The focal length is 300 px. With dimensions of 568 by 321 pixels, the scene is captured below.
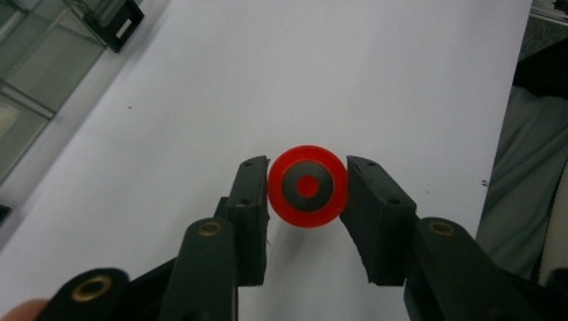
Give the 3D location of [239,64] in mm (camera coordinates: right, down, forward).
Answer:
(-25, -52, 161)

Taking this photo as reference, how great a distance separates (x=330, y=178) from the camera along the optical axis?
0.088m

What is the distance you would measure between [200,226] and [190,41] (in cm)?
13.2

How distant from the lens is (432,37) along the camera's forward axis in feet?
0.545

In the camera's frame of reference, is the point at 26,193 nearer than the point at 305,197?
No

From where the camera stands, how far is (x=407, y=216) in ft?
0.231

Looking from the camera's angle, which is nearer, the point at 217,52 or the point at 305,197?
the point at 305,197

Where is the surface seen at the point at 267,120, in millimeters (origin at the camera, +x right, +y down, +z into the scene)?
(-8, -20, 151)

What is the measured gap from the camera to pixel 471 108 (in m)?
0.153

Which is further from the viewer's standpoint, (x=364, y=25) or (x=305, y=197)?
(x=364, y=25)

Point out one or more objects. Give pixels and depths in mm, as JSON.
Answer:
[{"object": "white table", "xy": [375, 79], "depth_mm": 158}, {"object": "box", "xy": [41, 72], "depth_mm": 132}]

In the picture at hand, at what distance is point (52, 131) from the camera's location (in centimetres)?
15.0

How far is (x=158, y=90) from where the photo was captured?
15.7 cm

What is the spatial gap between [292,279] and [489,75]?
14.9 centimetres

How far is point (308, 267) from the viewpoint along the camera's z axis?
13.0cm

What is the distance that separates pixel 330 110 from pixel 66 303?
0.426 ft

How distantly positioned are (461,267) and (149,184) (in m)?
0.131

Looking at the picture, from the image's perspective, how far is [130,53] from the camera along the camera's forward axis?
0.537 feet
